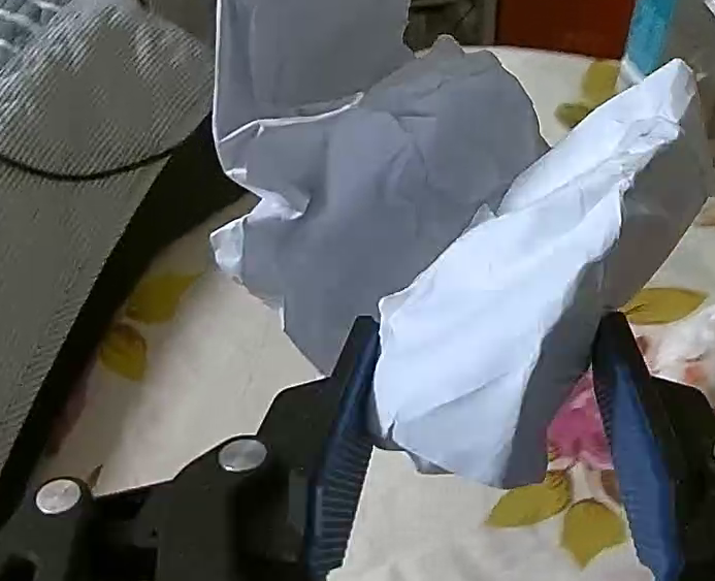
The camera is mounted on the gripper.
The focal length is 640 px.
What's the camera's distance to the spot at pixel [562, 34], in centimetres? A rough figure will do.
84cm
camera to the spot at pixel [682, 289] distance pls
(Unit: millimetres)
311mm
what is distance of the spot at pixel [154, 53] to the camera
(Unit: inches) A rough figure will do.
14in
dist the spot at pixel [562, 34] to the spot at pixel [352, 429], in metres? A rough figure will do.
0.89m
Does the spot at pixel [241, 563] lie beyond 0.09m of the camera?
No
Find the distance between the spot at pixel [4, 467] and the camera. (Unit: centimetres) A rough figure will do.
29cm
